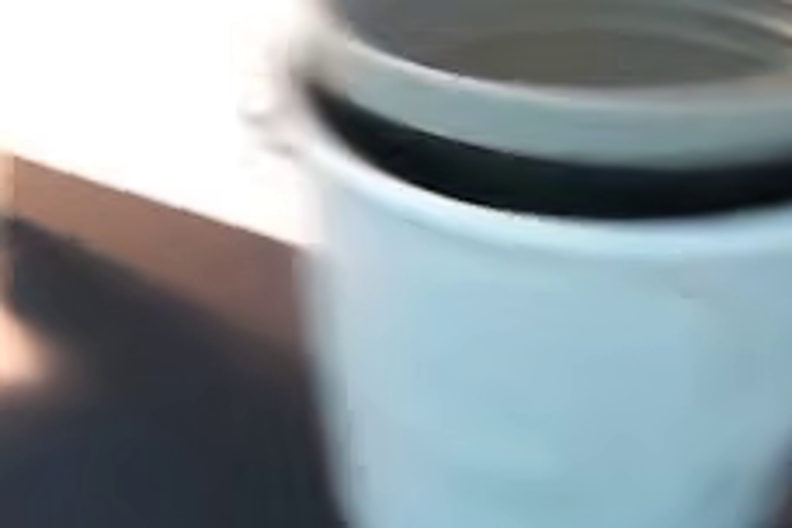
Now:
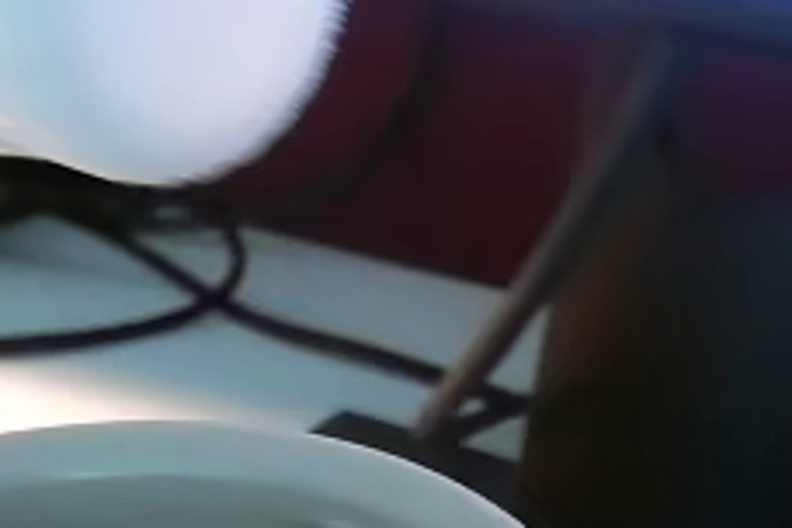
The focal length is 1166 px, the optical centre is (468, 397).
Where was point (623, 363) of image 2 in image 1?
out of view
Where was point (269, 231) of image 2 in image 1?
out of view
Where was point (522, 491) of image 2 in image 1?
out of view
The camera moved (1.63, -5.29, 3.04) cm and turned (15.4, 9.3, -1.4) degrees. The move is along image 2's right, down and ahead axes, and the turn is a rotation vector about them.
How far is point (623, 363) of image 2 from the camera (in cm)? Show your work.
Same point in image 1: out of view, so can't triangulate
Depth by eye ~ 26.9 cm
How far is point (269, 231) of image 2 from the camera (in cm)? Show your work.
Same point in image 1: out of view, so can't triangulate
Depth by eye ~ 54.5 cm
